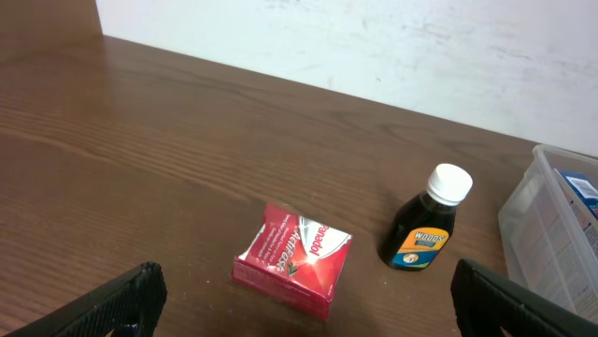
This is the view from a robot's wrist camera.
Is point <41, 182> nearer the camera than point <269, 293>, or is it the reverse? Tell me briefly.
Point <269, 293> is nearer.

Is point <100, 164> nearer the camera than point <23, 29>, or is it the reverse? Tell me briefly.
Point <100, 164> is nearer.

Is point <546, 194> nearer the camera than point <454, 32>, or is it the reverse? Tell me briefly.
Point <546, 194> is nearer.

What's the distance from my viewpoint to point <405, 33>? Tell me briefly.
Somewhere near 0.522 m.

